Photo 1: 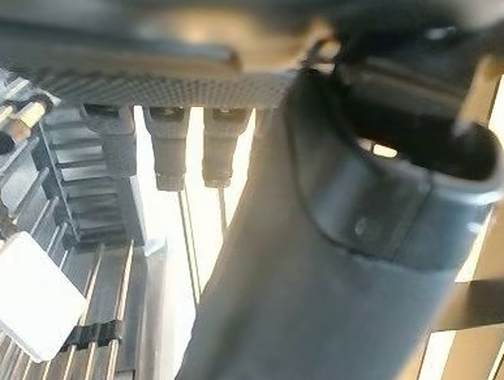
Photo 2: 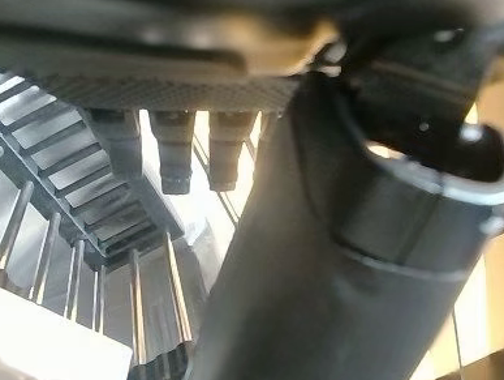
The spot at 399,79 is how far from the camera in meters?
Around 0.056 m.
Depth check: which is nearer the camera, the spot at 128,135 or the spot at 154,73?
The spot at 154,73.
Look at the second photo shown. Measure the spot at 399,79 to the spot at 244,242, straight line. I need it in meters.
Around 0.035 m.
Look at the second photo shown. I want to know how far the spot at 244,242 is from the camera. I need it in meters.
Around 0.071 m.
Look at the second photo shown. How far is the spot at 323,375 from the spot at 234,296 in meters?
Around 0.021 m.
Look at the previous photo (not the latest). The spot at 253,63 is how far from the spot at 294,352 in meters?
Around 0.047 m.
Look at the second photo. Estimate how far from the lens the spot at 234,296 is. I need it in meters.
Around 0.075 m.
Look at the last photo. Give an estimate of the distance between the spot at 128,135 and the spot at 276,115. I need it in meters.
Around 0.058 m.
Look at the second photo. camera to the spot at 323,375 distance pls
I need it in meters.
Around 0.069 m.
